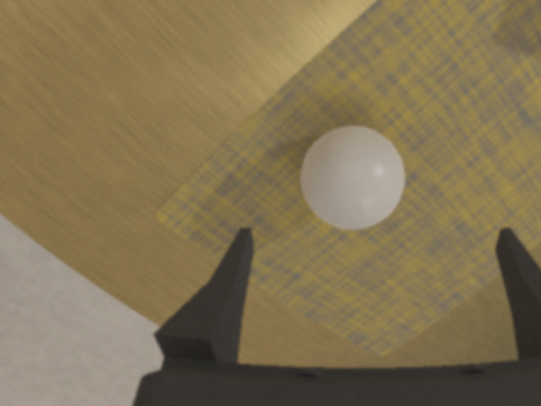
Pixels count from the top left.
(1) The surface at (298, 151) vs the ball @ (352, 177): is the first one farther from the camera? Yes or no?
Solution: yes
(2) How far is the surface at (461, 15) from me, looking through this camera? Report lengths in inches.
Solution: 10.7in
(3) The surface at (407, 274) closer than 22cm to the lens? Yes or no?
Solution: no
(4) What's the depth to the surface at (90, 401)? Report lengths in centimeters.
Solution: 206.5cm
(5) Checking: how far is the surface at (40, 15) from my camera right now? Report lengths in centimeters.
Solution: 25.9cm
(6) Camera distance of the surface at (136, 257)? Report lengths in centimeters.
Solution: 37.2cm
